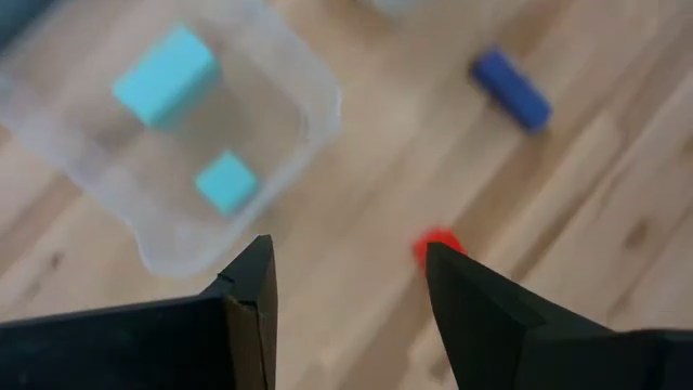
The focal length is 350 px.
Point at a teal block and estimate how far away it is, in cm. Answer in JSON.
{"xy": [165, 85], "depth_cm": 21.5}
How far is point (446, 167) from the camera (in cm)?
29.1
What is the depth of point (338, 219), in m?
0.28
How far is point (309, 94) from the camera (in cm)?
26.7
